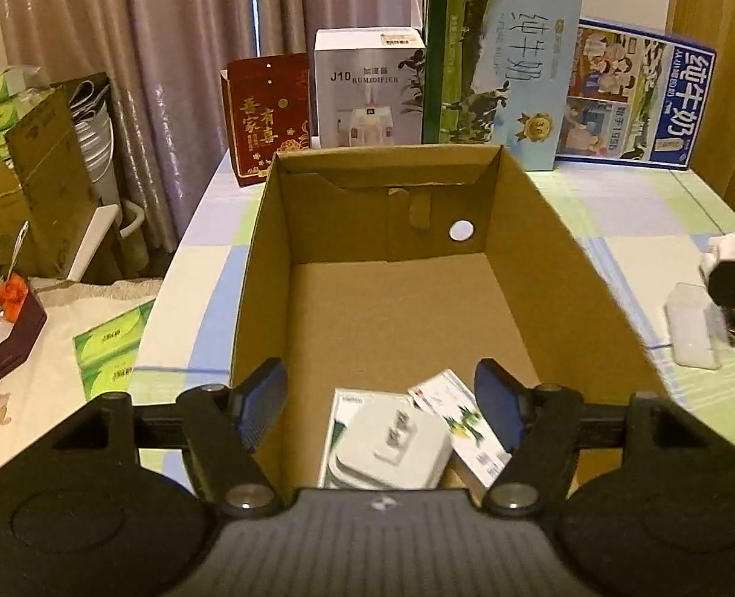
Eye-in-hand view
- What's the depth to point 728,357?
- ~13.8 inches.
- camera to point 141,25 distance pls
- ~44.7 inches.
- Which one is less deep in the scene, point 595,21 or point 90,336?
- Point 595,21.
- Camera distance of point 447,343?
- ~15.3 inches.
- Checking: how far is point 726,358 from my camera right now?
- ~13.7 inches.
